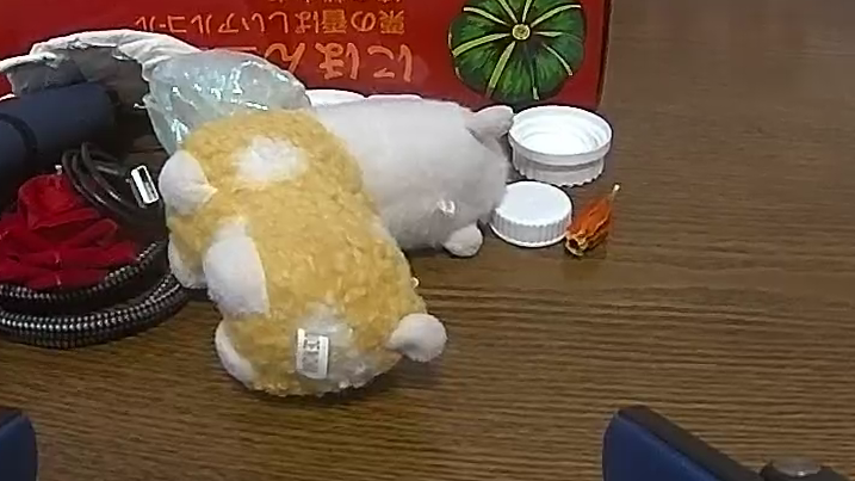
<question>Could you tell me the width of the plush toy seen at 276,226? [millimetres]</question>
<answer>~53 millimetres</answer>
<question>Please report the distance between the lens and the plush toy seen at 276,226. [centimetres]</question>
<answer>~24.0 centimetres</answer>
